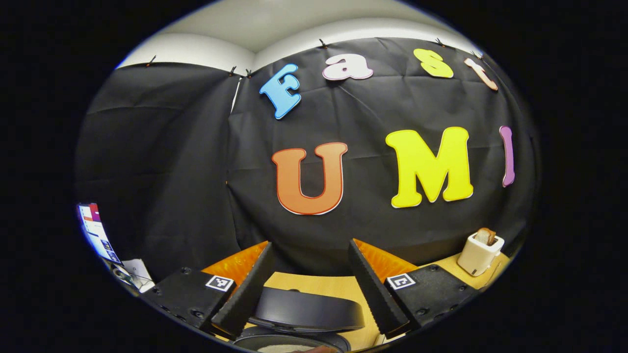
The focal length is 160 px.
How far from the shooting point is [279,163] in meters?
0.58

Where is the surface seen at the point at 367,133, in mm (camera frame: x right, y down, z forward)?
(182, -169, 478)

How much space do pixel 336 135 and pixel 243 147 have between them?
42.3 centimetres

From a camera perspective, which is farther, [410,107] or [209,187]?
[209,187]

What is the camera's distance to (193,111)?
20.99 inches

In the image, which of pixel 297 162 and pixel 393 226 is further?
pixel 297 162

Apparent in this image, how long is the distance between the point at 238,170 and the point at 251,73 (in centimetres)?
71.5

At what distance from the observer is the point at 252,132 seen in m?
0.66

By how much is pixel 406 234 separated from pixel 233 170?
76.3cm

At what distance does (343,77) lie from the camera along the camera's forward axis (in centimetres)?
49.7

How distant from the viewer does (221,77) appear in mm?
609

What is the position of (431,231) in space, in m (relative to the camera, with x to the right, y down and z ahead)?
(0.406, 0.208, 0.393)

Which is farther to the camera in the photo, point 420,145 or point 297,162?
point 297,162

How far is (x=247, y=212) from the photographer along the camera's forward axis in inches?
24.43

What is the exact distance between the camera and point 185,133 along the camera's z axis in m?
0.52

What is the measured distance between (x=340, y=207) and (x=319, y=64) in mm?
711

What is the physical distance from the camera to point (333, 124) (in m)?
0.53
